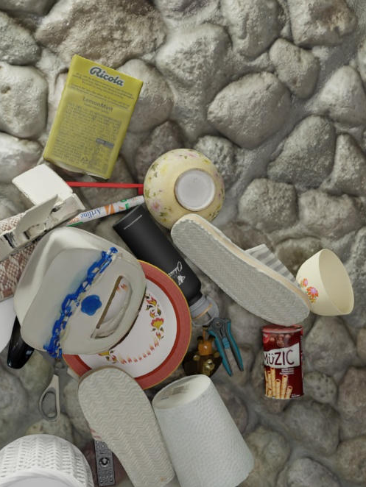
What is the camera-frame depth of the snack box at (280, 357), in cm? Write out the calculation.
Edge pixels: (282, 325), (283, 399)
Physical size across the view ≈ 12.8 cm
Size in pixels = sqrt((283 - 282)^2 + (399 - 325)^2) = 74 px
Focal length ≈ 680 px
Depth = focal length * physical size / size in pixels = 680 * 12.8 / 74 = 117.6 cm
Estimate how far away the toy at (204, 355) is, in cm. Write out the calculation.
Edge pixels: (212, 335), (187, 375)
Physical size across the view ≈ 8.1 cm
Size in pixels = sqrt((212 - 187)^2 + (375 - 335)^2) = 47 px
Depth = focal length * physical size / size in pixels = 680 * 8.1 / 47 = 117.2 cm
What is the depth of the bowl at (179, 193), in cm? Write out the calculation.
Edge pixels: (143, 188), (225, 188)
Physical size across the view ≈ 13.7 cm
Size in pixels = 225 - 143 = 82 px
Depth = focal length * physical size / size in pixels = 680 * 13.7 / 82 = 113.6 cm
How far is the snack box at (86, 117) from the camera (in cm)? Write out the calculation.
Edge pixels: (108, 67), (71, 171)
Physical size across the view ≈ 18.3 cm
Size in pixels = sqrt((108 - 71)^2 + (171 - 67)^2) = 110 px
Depth = focal length * physical size / size in pixels = 680 * 18.3 / 110 = 113.1 cm
